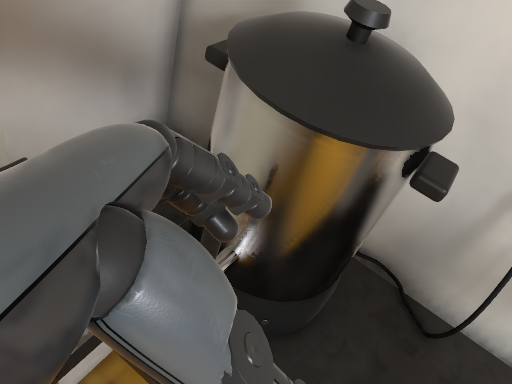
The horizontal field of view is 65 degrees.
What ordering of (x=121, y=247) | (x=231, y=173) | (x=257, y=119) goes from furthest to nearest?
(x=257, y=119) > (x=231, y=173) > (x=121, y=247)

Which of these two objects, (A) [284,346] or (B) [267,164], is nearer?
(B) [267,164]

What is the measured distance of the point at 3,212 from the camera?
0.219 feet

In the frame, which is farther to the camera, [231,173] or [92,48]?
[92,48]

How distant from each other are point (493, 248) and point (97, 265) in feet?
1.737

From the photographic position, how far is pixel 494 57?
0.398m

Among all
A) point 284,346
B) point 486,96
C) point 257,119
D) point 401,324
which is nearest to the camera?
point 257,119

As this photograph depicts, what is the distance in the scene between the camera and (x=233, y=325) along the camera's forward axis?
10.5 cm

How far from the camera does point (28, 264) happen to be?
6.3 centimetres

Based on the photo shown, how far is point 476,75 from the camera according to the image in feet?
1.359

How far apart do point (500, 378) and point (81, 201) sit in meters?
0.612

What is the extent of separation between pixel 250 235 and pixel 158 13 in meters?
0.368

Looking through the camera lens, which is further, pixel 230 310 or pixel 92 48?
pixel 92 48

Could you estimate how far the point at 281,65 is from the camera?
291mm

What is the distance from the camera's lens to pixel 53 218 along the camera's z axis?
0.234ft

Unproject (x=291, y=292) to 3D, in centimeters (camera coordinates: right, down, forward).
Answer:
(3.7, 10.5, 41.7)

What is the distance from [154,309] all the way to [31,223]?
0.100ft

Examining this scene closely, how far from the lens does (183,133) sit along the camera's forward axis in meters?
0.716

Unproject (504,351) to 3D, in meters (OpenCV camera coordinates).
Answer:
(0.344, 0.221, 0.555)

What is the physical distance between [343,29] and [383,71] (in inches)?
2.25

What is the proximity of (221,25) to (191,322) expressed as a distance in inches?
21.29

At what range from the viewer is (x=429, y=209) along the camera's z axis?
51.6cm

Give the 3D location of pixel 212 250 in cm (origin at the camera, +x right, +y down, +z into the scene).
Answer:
(-3.4, 4.6, 31.3)
